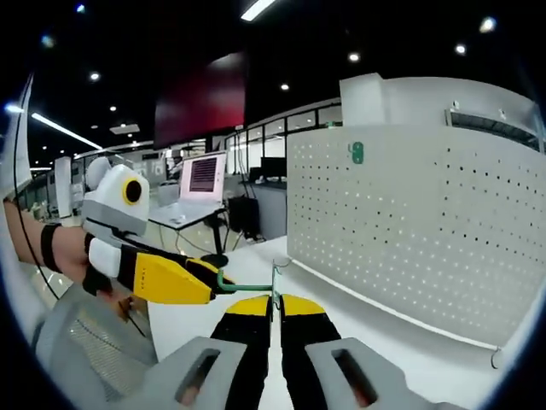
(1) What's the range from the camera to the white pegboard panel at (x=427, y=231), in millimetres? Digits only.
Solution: 224
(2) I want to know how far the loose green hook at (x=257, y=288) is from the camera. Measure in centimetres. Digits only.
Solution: 12.0
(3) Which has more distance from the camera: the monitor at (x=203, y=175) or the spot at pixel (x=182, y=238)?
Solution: spot at pixel (x=182, y=238)
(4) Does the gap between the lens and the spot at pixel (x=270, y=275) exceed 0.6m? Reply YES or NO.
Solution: NO
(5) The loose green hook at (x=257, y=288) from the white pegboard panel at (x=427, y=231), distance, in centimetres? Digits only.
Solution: 29.0
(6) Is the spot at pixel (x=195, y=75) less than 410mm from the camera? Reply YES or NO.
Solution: NO
